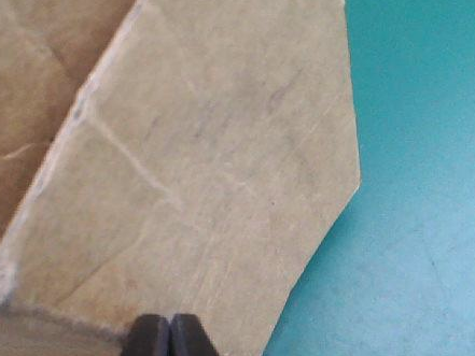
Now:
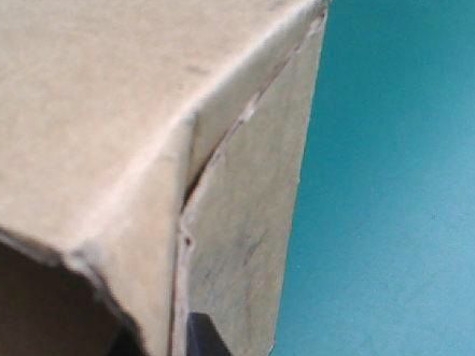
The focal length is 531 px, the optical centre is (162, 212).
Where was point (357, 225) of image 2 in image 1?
[424, 113]
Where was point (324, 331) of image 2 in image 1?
[362, 228]
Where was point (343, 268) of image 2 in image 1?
[396, 162]
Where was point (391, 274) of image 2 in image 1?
[449, 171]
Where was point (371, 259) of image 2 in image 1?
[430, 153]
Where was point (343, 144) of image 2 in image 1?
[430, 11]
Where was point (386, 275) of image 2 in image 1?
[443, 172]
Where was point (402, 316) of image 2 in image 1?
[449, 217]
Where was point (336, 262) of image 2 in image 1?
[390, 156]
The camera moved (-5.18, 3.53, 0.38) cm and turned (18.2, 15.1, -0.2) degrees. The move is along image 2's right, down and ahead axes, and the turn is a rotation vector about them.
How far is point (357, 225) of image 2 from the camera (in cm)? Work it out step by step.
Match in image 1: (424, 113)
Lens distortion: small
Corrected for the turn = (424, 113) rotated by (-18.2, -15.1, 0.2) degrees = (265, 286)
Disparity in x = 265 - 357 = -92 px
Pixels from centre = 265 - 162 = 103 px
Depth = (focal length * move right - pixels from centre * move ahead) / disparity = (531 * (-5.18) - 103 * 0.38) / (-92) = (-2750.58 - 39.14) / (-92) = -2789.72 / (-92) = 30.3 cm
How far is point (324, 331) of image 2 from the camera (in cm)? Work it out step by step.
Match in image 1: (362, 228)
Lens distortion: small
Corrected for the turn = (362, 228) rotated by (-18.2, -15.1, 0.2) degrees = (219, 399)
Disparity in x = 219 - 324 = -105 px
Pixels from centre = 219 - 162 = 57 px
Depth = (focal length * move right - pixels from centre * move ahead) / disparity = (531 * (-5.18) - 57 * 0.38) / (-105) = (-2750.58 - 21.66) / (-105) = -2772.24 / (-105) = 26.4 cm
